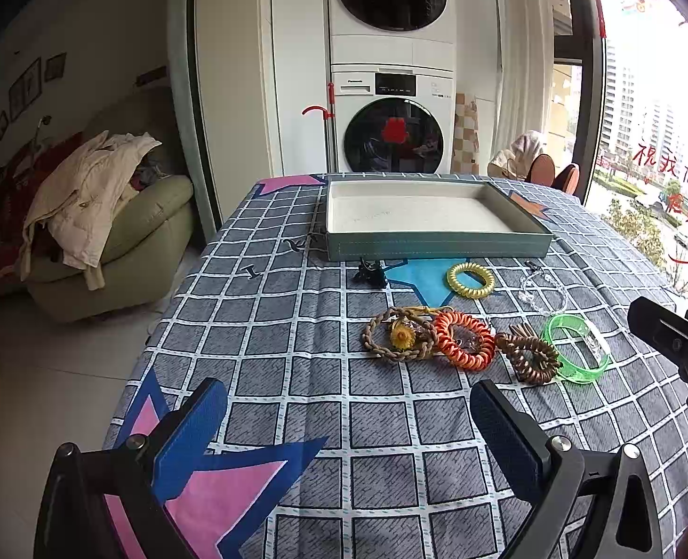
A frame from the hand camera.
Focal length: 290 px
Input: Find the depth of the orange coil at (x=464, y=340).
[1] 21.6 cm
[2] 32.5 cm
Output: 1
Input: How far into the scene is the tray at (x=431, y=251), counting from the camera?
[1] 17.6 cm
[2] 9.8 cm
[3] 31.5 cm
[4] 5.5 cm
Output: 3
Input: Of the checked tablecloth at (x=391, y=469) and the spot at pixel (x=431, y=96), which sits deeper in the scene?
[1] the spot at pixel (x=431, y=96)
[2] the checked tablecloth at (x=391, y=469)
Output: 1
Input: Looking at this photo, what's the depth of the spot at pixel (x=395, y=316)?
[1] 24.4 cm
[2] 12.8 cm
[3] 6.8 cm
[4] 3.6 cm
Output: 1
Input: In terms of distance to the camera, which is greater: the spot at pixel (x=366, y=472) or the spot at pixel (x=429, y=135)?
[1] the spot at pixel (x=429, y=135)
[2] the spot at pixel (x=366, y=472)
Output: 1
